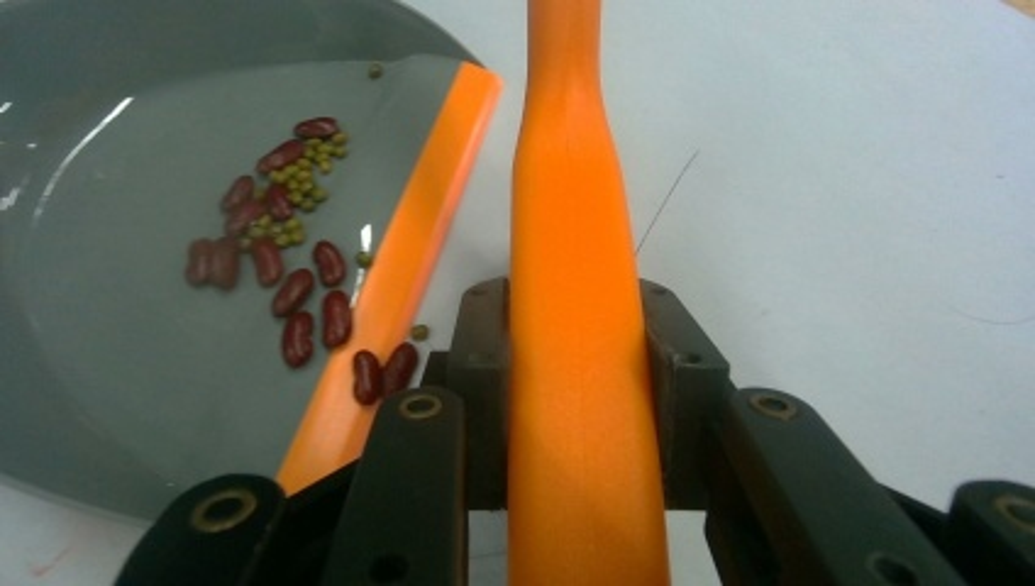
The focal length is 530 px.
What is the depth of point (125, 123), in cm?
19.3
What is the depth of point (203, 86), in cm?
20.3
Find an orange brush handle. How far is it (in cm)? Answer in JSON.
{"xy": [582, 340], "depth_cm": 8.6}
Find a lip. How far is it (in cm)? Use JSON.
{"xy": [403, 262], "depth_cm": 16.2}
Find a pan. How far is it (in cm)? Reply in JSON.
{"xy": [111, 303], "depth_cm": 16.1}
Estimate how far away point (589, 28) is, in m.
0.12
